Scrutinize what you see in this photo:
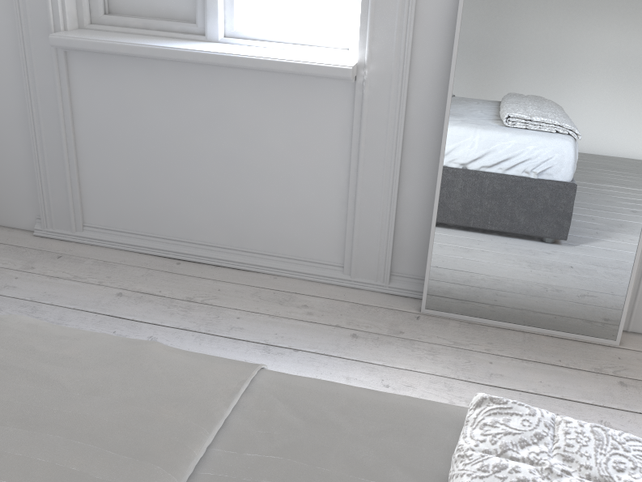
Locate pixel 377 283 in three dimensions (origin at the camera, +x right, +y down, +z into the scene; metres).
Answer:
(0.21, 0.16, 2.64)

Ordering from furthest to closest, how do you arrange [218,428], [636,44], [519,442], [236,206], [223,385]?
[236,206] → [636,44] → [223,385] → [218,428] → [519,442]

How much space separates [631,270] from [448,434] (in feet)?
4.64

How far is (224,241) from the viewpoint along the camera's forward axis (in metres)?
2.77

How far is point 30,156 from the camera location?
2.84m

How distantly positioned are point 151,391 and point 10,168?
6.77 feet

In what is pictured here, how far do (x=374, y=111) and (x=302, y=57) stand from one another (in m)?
0.30

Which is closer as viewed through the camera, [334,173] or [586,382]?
[586,382]

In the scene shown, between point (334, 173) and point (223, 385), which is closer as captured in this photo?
point (223, 385)

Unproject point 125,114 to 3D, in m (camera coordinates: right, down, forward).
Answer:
(-0.72, -0.46, 2.66)

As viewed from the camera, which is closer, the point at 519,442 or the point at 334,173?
the point at 519,442

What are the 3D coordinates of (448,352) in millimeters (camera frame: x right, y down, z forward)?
(408, 358, 2294)

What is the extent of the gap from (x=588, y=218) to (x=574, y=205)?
0.06 m

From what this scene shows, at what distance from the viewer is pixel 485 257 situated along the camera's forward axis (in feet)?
7.83

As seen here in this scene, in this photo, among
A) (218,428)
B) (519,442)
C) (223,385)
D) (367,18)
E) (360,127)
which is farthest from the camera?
(360,127)

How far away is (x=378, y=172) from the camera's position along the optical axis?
97.1 inches

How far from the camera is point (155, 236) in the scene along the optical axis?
283 cm

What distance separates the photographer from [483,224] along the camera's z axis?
7.72 feet

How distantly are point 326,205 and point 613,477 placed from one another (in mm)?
1724

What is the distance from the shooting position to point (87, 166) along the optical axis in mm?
2789

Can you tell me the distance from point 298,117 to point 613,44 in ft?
3.39

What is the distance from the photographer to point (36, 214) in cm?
295

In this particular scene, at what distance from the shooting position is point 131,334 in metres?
2.32
